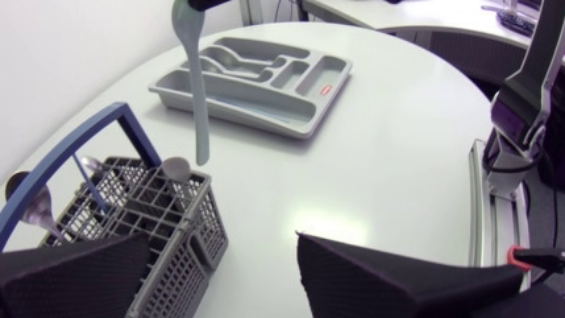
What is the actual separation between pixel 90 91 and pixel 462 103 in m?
0.934

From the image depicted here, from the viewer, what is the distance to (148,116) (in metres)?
0.591

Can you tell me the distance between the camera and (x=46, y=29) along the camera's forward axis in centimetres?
50.3

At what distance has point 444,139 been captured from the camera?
0.483m

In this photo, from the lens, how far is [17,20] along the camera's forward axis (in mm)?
420

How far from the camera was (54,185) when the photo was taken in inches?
17.88

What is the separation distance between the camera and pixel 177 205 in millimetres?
270

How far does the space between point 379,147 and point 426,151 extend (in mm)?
83

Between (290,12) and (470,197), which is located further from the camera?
(290,12)

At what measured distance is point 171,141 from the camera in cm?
52.1

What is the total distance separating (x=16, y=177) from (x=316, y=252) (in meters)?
0.237

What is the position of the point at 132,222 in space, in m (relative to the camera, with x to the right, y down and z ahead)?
(-0.142, 0.061, 0.255)

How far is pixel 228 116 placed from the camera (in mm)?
532

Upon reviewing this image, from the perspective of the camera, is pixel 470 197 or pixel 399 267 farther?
pixel 470 197

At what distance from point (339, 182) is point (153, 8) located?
2.659 ft

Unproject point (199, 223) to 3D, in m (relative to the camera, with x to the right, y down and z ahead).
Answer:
(-0.081, 0.064, 0.282)

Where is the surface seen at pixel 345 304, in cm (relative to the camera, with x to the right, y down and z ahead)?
(1.7, 3.7, 6.9)

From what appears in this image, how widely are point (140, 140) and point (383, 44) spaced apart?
74.0 cm

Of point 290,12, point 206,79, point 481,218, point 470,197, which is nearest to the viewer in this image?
point 481,218

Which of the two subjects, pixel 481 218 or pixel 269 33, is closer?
pixel 481 218

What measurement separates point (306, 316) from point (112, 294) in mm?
272

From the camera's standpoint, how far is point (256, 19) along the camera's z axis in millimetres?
966

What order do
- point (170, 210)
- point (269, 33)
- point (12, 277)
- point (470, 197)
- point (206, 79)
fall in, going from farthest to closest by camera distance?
point (269, 33) > point (206, 79) > point (470, 197) > point (170, 210) > point (12, 277)
